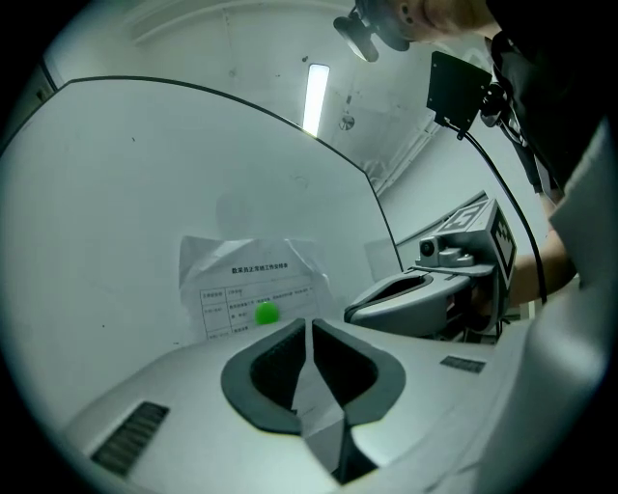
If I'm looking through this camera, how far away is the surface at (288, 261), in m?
0.209m

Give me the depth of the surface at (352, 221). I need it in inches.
14.9in

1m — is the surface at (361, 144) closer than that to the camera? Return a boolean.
false

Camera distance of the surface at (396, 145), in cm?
224.0cm

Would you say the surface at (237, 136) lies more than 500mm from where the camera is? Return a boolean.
false

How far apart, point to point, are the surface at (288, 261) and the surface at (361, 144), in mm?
2943mm

